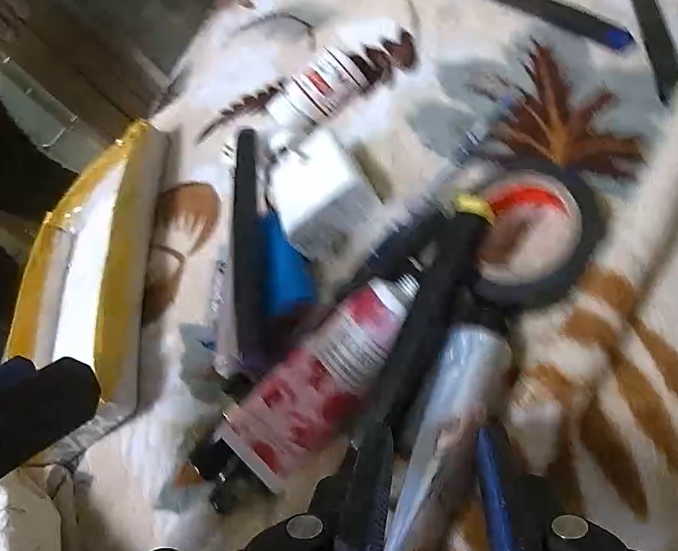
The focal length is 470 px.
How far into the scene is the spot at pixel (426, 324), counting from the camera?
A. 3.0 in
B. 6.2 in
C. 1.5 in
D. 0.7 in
B
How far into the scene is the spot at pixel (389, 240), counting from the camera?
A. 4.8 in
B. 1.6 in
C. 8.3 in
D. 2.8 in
C
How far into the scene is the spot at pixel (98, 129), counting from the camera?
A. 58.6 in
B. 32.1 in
A
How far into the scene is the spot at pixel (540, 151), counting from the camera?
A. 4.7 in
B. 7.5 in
B
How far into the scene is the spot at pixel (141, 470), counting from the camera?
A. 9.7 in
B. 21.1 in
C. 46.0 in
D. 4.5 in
A
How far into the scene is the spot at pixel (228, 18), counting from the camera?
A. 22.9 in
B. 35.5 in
A
